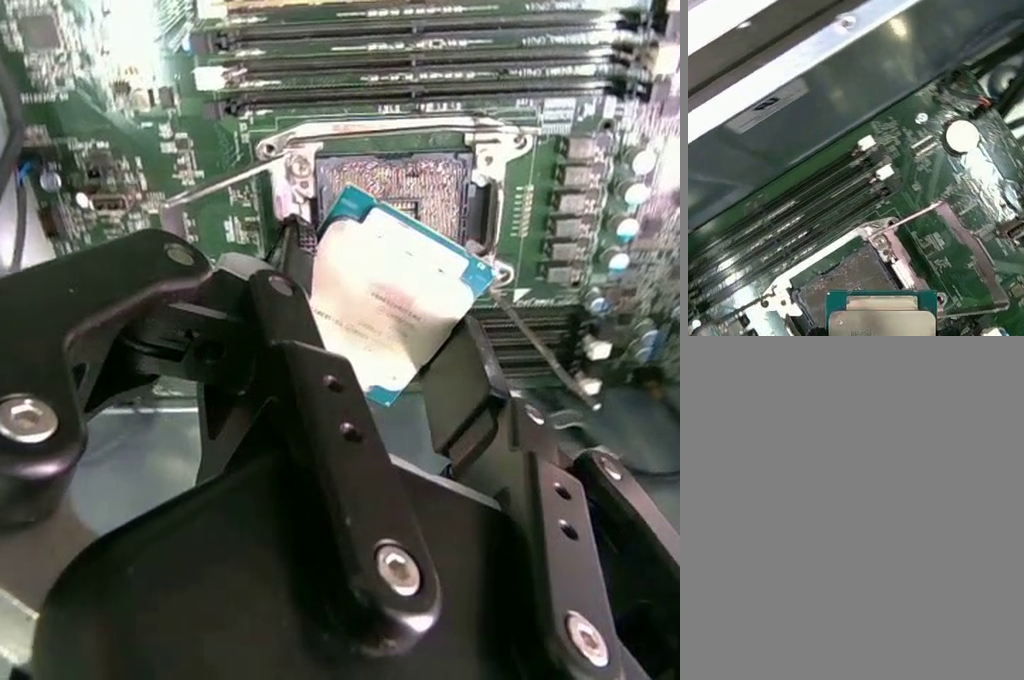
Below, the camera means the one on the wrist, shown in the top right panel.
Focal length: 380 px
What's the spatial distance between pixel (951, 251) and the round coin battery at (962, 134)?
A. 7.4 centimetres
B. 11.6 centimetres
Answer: A
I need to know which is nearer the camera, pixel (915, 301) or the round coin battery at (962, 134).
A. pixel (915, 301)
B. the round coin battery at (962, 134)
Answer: A
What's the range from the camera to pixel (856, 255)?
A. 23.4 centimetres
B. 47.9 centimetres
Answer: A
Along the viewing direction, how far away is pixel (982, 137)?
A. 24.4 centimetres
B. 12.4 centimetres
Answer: A
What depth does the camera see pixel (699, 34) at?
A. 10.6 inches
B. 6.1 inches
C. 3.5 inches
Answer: A
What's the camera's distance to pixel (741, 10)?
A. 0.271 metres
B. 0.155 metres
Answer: A
